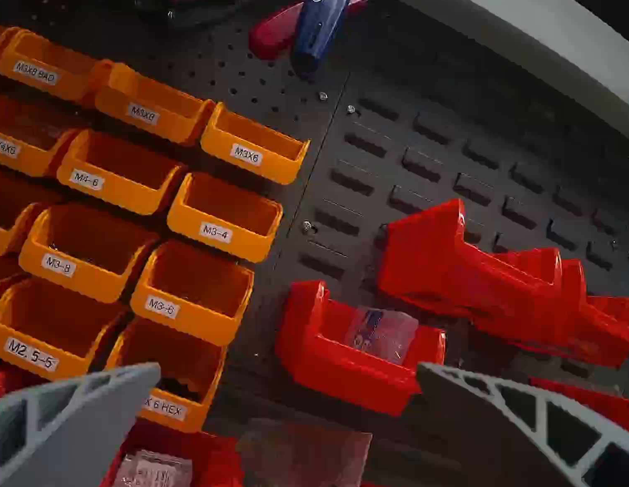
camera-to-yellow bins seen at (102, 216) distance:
14.7 inches
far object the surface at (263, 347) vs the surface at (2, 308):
the surface at (263, 347)
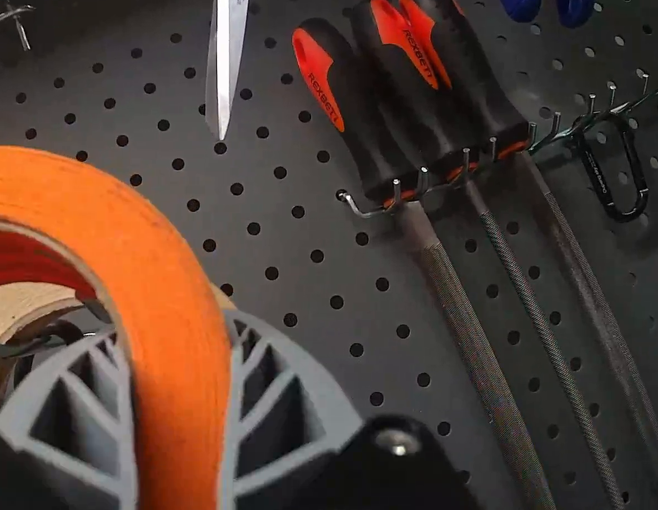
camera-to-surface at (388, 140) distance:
10.9 inches
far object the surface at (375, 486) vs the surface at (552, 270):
the surface at (552, 270)
